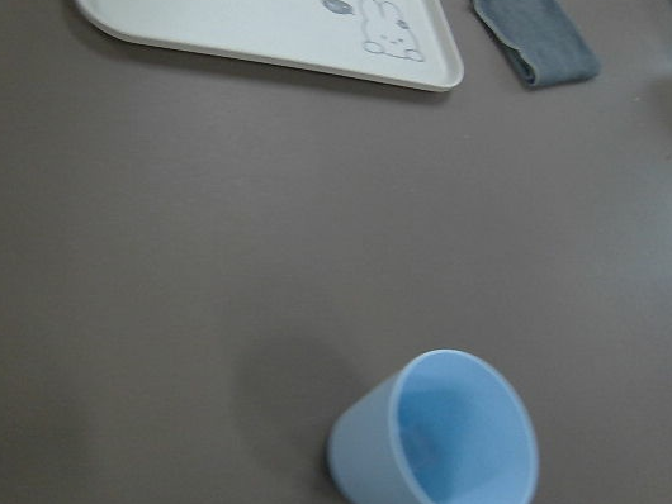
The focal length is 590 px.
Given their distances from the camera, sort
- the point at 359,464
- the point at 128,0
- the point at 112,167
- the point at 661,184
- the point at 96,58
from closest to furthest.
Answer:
the point at 359,464
the point at 112,167
the point at 96,58
the point at 128,0
the point at 661,184

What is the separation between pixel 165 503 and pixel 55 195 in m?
0.165

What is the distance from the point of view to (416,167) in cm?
44.2

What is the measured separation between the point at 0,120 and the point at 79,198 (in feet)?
0.194

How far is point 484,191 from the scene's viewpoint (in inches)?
18.37

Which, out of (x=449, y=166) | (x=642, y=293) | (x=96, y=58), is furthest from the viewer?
(x=642, y=293)

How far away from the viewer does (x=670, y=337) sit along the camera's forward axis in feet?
1.634

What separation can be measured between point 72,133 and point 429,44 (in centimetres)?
31.5

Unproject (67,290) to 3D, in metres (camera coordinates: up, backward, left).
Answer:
(-0.019, -0.289, 0.133)

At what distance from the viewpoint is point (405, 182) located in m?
0.430

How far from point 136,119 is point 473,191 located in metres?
0.255

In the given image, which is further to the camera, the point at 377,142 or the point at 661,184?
the point at 661,184

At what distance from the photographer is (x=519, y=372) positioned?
405 millimetres

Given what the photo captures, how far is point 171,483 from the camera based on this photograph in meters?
0.277

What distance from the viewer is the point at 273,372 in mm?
323

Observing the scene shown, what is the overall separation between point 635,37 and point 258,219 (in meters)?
0.588

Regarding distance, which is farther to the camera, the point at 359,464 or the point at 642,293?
the point at 642,293

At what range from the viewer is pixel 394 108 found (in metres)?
0.459

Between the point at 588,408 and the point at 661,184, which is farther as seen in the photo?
the point at 661,184

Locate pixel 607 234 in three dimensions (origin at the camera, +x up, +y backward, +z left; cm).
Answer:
(1.5, -51.7, -23.4)

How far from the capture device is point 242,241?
347 mm

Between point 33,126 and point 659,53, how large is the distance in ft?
2.340

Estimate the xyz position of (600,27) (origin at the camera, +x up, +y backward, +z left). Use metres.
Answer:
(0.258, -0.681, -0.302)
